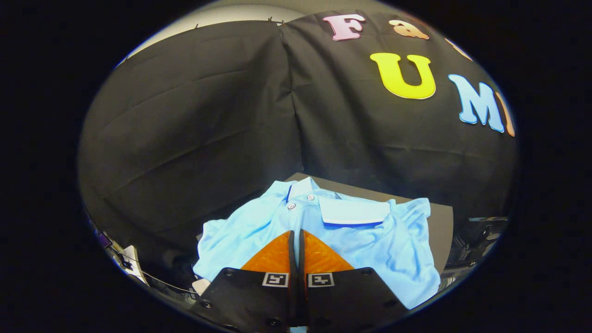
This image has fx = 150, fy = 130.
**Question:** Report the depth value at the spot at x=308, y=120. (in centimetres) Number only.
**Answer:** 79.6

**Question:** Distance of the spot at x=427, y=152 from the lens? (in centimetres) Number only.
**Answer:** 54.0

**Question:** Depth reading at the spot at x=247, y=64? (in centimetres) Number only.
**Answer:** 53.2

**Question:** Depth of the spot at x=245, y=169 from the viewer? (in centimetres) Number only.
**Answer:** 69.1

**Question:** Is it the spot at x=382, y=161 or the spot at x=241, y=76 that's closer to the camera?
**Answer:** spot at x=241, y=76

**Question:** Tell me the distance from the camera to the spot at x=326, y=285. (in centimetres) Number only.
**Answer:** 5.7

